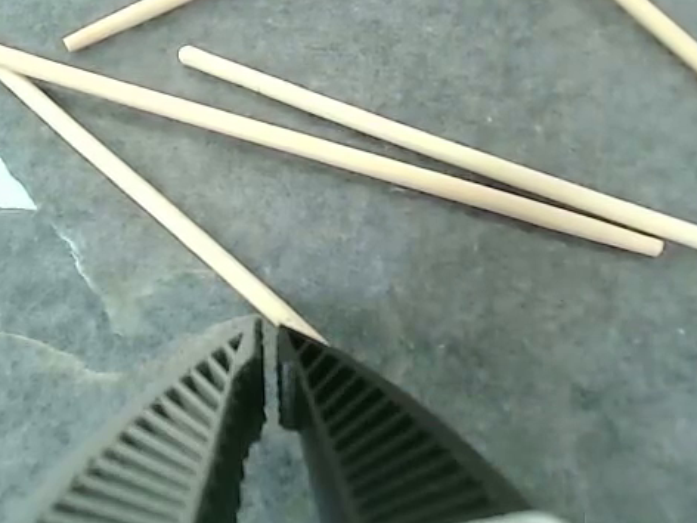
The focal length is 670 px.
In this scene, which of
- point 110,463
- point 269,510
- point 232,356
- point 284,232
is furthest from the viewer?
point 284,232

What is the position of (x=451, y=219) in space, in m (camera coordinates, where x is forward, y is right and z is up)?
(0.175, 0.027, 0.011)

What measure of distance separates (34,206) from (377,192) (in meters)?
0.089

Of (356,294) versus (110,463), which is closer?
(110,463)

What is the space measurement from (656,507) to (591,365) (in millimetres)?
33

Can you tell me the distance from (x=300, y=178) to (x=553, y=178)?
0.066 meters

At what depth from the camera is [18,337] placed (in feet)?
0.521

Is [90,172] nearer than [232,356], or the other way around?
[232,356]

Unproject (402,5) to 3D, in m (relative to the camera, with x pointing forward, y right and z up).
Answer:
(0.196, 0.016, 0.076)

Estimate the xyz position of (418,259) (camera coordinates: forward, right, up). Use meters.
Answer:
(0.171, 0.018, 0.001)

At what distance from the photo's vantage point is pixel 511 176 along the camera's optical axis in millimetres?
176

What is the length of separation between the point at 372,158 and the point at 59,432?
101mm

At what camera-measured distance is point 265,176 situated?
0.578 feet

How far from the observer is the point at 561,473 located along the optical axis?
15.6 centimetres

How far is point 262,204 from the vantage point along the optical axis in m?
0.173

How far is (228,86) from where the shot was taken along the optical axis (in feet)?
0.606

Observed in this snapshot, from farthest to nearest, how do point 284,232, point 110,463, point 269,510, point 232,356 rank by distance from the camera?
point 284,232, point 269,510, point 232,356, point 110,463

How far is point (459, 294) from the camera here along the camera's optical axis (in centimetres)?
16.9

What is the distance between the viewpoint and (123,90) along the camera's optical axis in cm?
17.8

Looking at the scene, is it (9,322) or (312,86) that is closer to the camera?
(9,322)

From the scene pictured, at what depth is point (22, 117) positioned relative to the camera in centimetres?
17.8

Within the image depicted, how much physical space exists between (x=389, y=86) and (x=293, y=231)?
0.169ft
